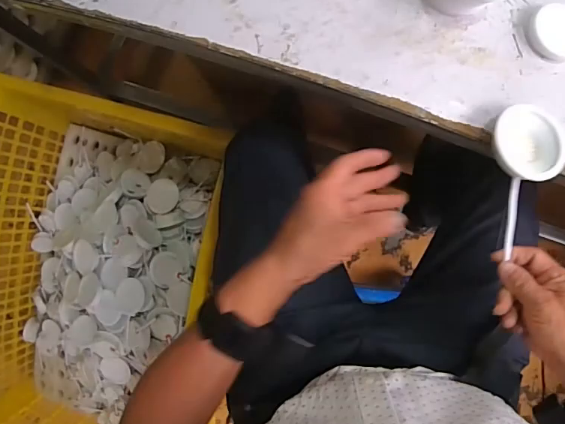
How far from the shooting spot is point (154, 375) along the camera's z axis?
14.06 inches

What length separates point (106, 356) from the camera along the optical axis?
0.890 metres

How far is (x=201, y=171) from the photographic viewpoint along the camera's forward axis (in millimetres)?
1011

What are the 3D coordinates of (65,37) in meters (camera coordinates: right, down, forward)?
(-0.553, -0.391, 0.964)

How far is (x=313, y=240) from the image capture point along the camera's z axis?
36.3 centimetres

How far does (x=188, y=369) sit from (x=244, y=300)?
0.242ft

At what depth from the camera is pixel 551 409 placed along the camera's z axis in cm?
36.9

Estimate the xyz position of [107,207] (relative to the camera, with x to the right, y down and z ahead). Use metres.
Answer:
(-0.377, -0.009, 0.928)

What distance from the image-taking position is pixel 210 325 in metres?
0.361

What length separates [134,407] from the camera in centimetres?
35.0

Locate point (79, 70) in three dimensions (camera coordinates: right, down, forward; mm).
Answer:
(-516, -323, 1005)

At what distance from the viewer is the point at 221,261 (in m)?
0.566

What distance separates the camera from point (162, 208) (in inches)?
36.94

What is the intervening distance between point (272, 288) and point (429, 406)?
0.155 meters
